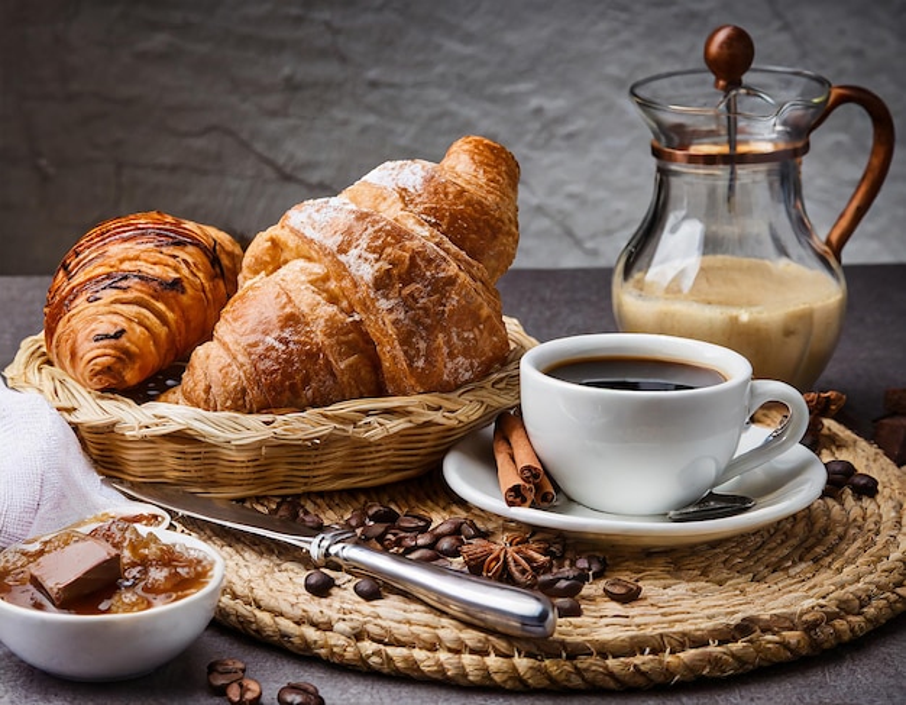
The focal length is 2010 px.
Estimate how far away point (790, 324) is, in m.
0.967
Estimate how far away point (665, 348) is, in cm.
84.0
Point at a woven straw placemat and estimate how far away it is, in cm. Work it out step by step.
Position in the image: (607, 640)
Edge pixels: (219, 617), (902, 576)
Span in pixels = sqrt((902 - 219)^2 + (617 - 576)^2) = 684 px
True span: about 25.4 cm
Depth = focal length * true span / span in pixels = 2010 * 25.4 / 684 = 74.6 cm
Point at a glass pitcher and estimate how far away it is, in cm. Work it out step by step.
Position in the image: (743, 212)
Edge pixels: (743, 32), (754, 374)
Span in pixels = sqrt((754 - 743)^2 + (374 - 32)^2) = 342 px
True span: about 16.7 cm
Depth = focal length * true span / span in pixels = 2010 * 16.7 / 342 = 98.1 cm
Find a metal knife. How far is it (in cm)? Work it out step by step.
Position in the image: (369, 560)
Edge pixels: (104, 478), (552, 626)
Span in pixels = sqrt((552 - 104)^2 + (626 - 478)^2) = 472 px
True span: about 17.4 cm
Depth = focal length * true span / span in pixels = 2010 * 17.4 / 472 = 74.1 cm
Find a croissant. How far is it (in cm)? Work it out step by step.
Position in the image: (369, 291)
Edge pixels: (164, 398), (514, 201)
Span in pixels = sqrt((514 - 164)^2 + (398 - 201)^2) = 402 px
True span: about 17.5 cm
Depth = focal length * true span / span in pixels = 2010 * 17.5 / 402 = 87.5 cm
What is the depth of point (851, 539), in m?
0.818
